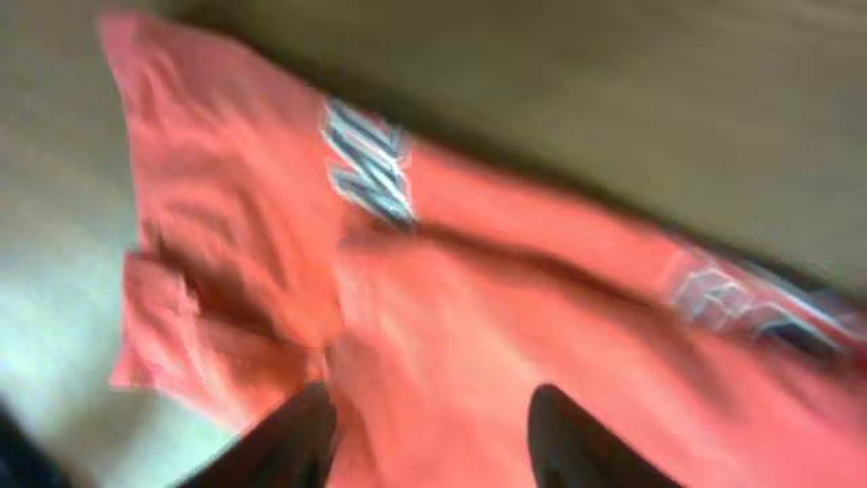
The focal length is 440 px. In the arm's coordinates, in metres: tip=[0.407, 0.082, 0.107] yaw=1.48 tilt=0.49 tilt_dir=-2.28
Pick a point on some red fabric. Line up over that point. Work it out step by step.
Red fabric: pixel (531, 292)
Going straight down, the gripper lands at: (522, 298)
Error right in the image ~ 0.004 m
Error up in the image ~ 0.003 m
Image right, in the arm's axes = (cos(yaw), sin(yaw)) = (cos(1.48), sin(1.48)) = (0.091, 0.996)
Image up, in the arm's axes = (-sin(yaw), cos(yaw)) = (-0.996, 0.091)
Move = error right * image right + error up * image up = 0.004 * (0.091, 0.996) + 0.003 * (-0.996, 0.091) = (-0.003, 0.004) m
Target = tip + move = (0.407, 0.082) + (-0.003, 0.004) = (0.404, 0.086) m
Length of the move = sqrt((-0.003)**2 + 0.004**2) = 0.005 m
Lined up before the move (within 0.02 m)? 0.005 < 0.02, so yes
